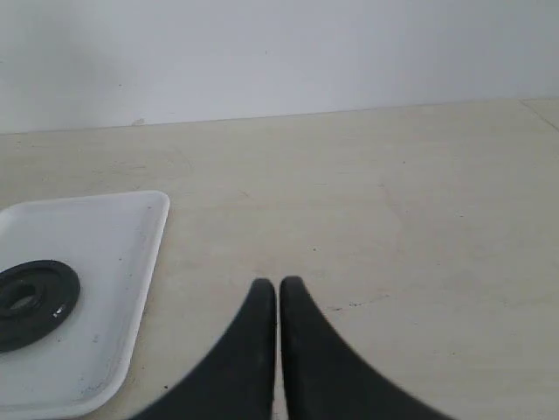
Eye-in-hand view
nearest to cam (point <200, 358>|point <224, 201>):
point <200, 358>
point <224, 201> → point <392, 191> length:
18.8 centimetres
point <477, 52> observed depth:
61.4 centimetres
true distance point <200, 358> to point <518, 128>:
51.0 centimetres
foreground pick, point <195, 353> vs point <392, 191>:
point <195, 353>
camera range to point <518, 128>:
58.6 centimetres
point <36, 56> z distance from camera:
61.2 centimetres
